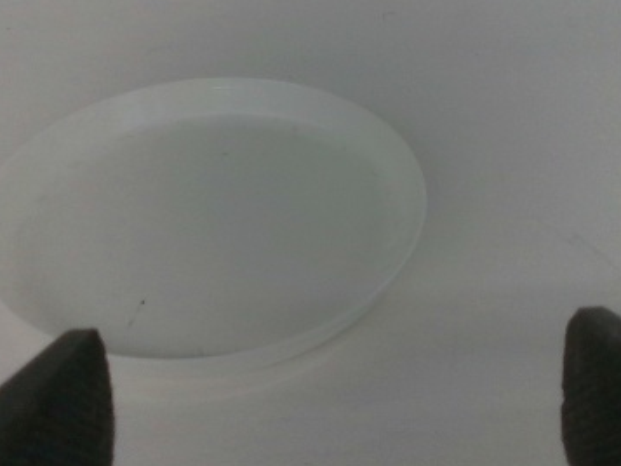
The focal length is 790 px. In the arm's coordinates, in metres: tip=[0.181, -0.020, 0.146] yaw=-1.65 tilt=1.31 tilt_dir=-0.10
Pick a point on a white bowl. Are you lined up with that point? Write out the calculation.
White bowl: pixel (204, 216)
Where the gripper would land if lowered straight down: below the picture
Offset right in the picture ≈ -0.047 m
Offset up in the picture ≈ 0.194 m
Picture right, in the arm's axes = (cos(yaw), sin(yaw)) = (cos(-1.65), sin(-1.65)) = (-0.079, -0.997)
Picture up, in the arm's axes = (-sin(yaw), cos(yaw)) = (0.997, -0.079)
Move = offset right · picture right + offset up · picture up = -0.047 · (-0.079, -0.997) + 0.194 · (0.997, -0.079) = (0.197, 0.032) m
Goal = tip + move = (0.181, -0.020) + (0.197, 0.032) = (0.378, 0.012) m
Length of the move = √(0.197² + 0.032²) = 0.200 m
Lined up (within 0.02 m)? 0.200 ≥ 0.02, so no
